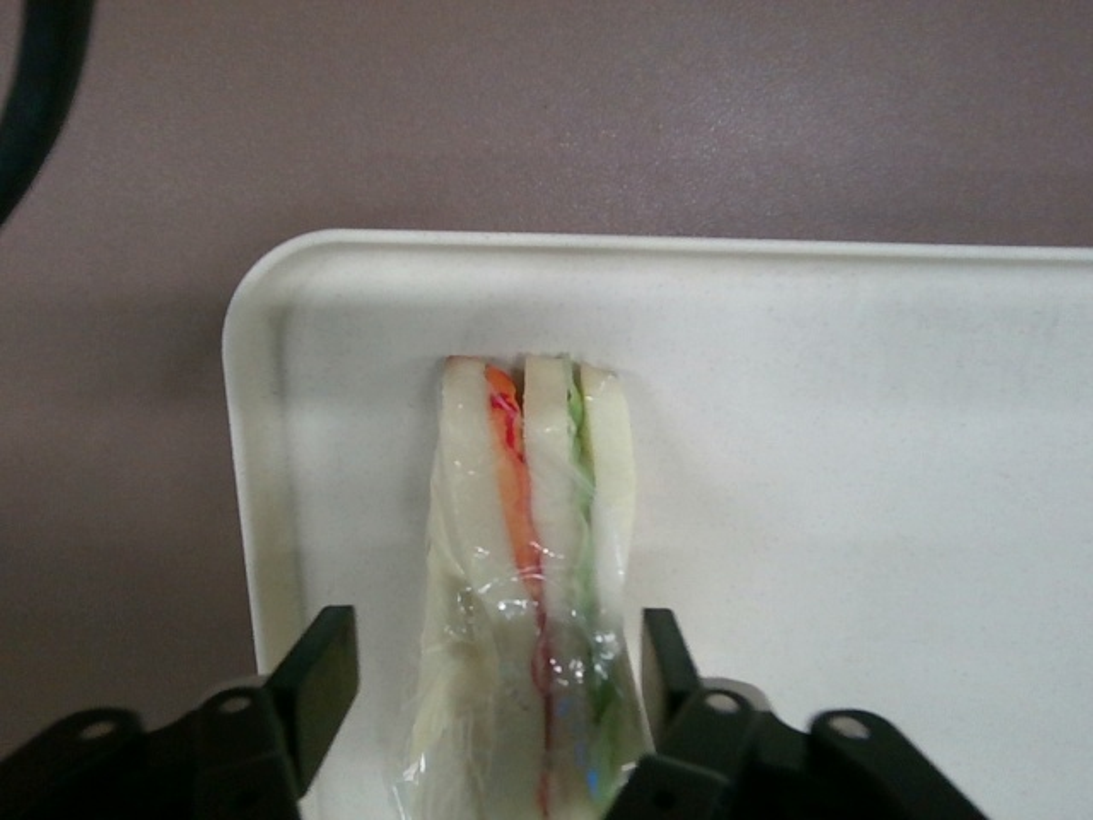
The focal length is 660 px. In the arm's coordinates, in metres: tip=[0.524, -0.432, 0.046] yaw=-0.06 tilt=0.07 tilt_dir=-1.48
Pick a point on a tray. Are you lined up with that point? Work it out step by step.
Tray: pixel (863, 419)
Where the gripper would land: (501, 631)
Error right in the picture ≈ 0.106 m
Error up in the picture ≈ 0.043 m
Picture right, in the arm's axes = (cos(yaw), sin(yaw)) = (cos(-0.06), sin(-0.06)) = (0.998, -0.060)
Picture up, in the arm's axes = (-sin(yaw), cos(yaw)) = (0.060, 0.998)
Move = error right * picture right + error up * picture up = 0.106 * (0.998, -0.060) + 0.043 * (0.060, 0.998) = (0.108, 0.037) m
New position = tip + move = (0.524, -0.432) + (0.108, 0.037) = (0.632, -0.395) m
Distance to move = sqrt(0.108^2 + 0.037^2) = 0.114 m
Lined up (within 0.02 m)? 0.114 >= 0.02, so no
